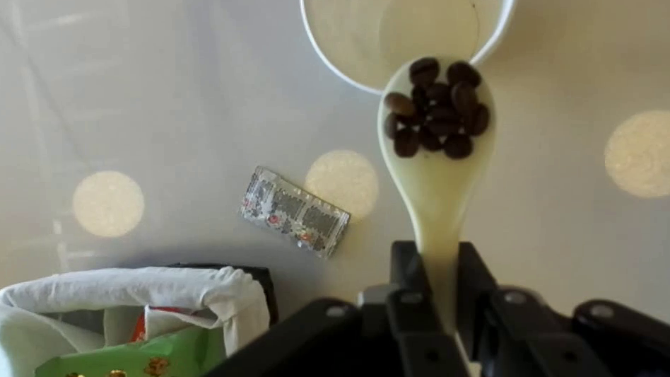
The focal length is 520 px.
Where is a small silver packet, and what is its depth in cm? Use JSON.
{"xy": [295, 211], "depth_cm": 35.5}
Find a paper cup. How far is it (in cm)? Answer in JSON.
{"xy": [348, 26], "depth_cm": 26.7}
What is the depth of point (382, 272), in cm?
35.1
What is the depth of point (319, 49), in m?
0.219
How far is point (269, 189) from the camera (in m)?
0.358
